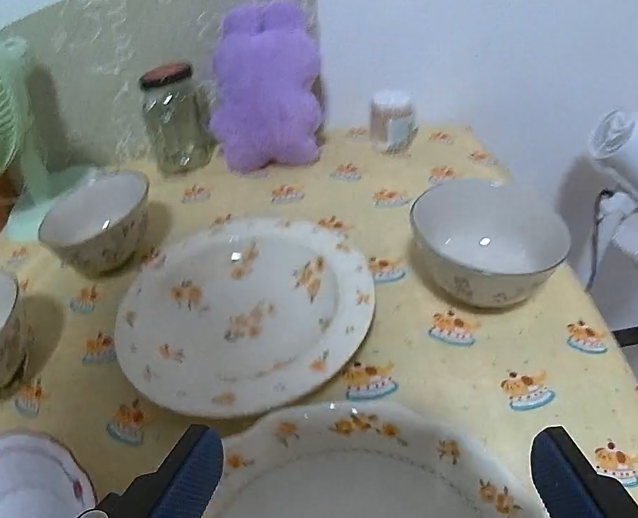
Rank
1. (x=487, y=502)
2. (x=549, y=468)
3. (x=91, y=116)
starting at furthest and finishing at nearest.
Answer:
(x=91, y=116) > (x=487, y=502) > (x=549, y=468)

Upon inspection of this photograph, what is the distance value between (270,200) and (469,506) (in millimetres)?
386

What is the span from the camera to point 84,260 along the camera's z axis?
14.95 inches

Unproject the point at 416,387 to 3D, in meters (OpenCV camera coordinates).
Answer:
(0.069, 0.091, 0.296)

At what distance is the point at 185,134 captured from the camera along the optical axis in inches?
21.60

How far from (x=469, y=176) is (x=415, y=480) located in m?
0.387

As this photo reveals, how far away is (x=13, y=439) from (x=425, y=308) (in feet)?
1.156

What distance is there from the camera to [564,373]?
0.946 ft

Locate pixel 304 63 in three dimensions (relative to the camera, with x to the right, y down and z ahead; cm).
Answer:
(-2.3, -24.4, 50.6)

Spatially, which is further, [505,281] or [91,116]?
[91,116]

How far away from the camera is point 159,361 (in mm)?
301

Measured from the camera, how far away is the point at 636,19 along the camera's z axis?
20.11 inches

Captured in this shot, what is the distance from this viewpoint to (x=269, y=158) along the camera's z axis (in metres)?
0.558

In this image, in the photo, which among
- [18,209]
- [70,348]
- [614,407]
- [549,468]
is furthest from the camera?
[18,209]

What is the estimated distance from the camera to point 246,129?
525mm

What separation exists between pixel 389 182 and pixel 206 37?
336mm

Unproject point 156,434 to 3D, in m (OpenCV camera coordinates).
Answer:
(-0.123, 0.123, 0.285)

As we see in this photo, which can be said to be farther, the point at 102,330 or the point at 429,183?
the point at 429,183

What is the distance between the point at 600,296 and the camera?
97.4cm

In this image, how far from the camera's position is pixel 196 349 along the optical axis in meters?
0.336

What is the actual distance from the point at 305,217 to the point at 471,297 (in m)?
0.214

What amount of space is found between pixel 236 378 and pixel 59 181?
48.6 cm

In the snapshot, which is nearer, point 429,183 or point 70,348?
point 70,348
